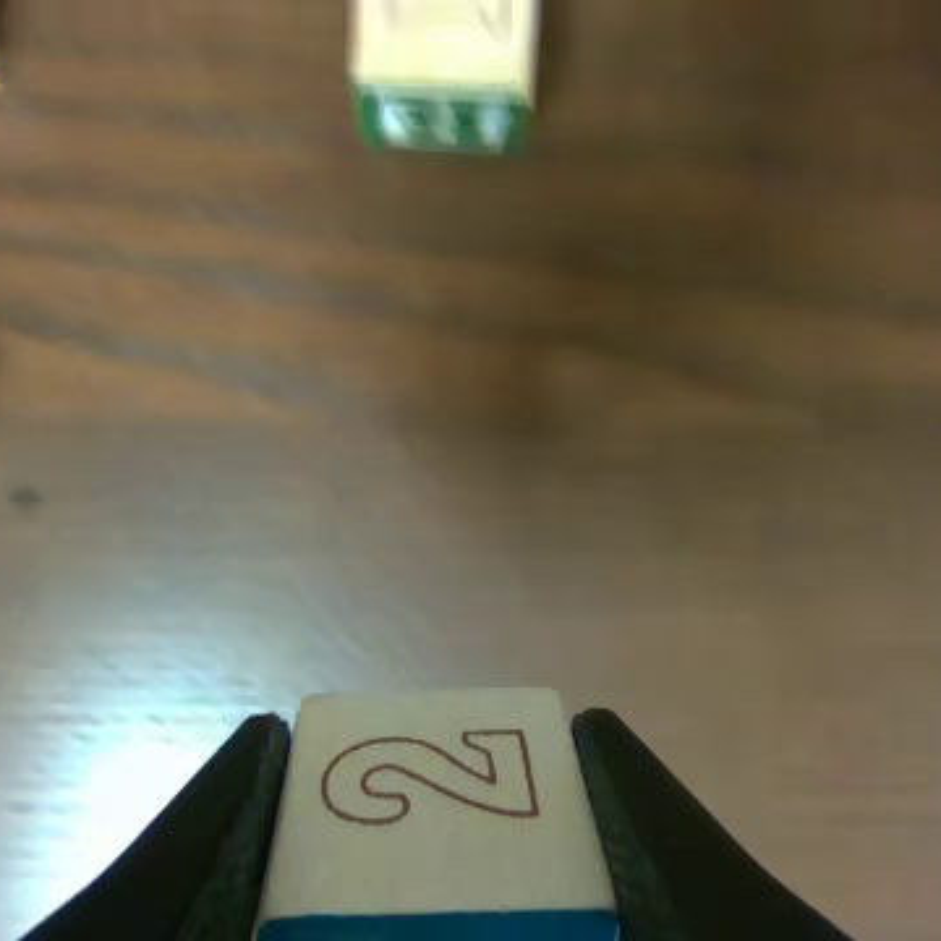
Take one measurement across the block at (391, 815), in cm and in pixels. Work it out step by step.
Physical size: about 2.8 cm
Opposite edges: (280, 815), (592, 815)
Apparent size = 592 - 280 = 312 px
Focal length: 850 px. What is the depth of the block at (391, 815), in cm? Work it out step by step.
Depth = focal length * physical size / apparent size = 850 * 2.8 / 312 = 7.6 cm
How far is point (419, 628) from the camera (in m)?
0.173
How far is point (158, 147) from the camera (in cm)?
16.8
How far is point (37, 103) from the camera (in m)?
0.168
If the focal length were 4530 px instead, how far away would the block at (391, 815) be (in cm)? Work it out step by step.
Depth = focal length * physical size / apparent size = 4530 * 2.8 / 312 = 40.7 cm
